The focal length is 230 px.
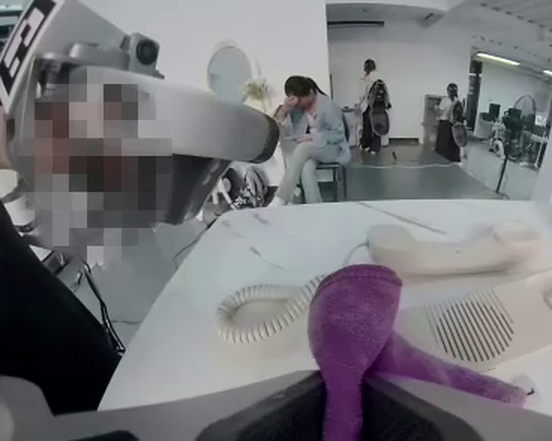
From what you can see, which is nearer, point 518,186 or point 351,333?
point 351,333

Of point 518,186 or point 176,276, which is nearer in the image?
point 176,276

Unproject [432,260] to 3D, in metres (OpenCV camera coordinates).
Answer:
(0.151, 0.036, 0.182)

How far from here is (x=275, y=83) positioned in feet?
6.732

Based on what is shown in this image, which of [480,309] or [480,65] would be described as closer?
[480,309]

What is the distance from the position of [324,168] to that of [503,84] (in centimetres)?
505.7

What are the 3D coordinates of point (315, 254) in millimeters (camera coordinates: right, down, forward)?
(47, 40, 268)

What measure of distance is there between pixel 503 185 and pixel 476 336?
3.877 m

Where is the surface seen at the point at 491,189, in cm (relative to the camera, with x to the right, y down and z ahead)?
(274.4, -54.4, 211.8)

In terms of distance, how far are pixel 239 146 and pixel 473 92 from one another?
19.074 feet

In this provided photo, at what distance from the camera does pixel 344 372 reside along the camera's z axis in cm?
7.4

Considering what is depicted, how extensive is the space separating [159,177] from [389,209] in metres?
0.321

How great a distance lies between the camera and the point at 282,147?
1.949 m

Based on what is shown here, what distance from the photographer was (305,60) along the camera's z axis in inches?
74.71

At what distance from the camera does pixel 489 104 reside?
3291 mm

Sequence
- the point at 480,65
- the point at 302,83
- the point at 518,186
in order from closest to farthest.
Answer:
1. the point at 302,83
2. the point at 518,186
3. the point at 480,65

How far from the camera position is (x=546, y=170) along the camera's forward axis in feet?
3.133

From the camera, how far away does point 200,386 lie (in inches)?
5.90

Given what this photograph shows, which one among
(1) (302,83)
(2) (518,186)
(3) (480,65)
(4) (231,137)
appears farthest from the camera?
(3) (480,65)

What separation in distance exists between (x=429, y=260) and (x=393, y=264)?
4.0 cm

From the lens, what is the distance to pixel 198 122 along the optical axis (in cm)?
10.2

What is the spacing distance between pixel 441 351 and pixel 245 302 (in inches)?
6.71

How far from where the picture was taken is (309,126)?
1781 millimetres
